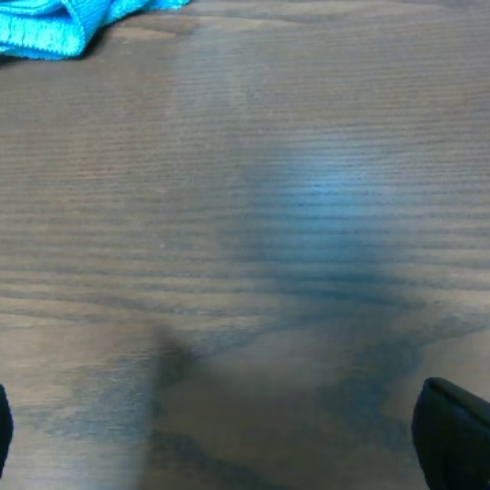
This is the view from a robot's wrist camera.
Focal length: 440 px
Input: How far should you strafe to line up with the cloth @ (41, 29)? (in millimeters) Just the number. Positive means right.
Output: -94
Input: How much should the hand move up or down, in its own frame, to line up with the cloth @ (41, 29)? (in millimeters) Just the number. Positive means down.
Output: -73
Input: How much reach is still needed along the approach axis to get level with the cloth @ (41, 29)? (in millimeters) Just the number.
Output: 214
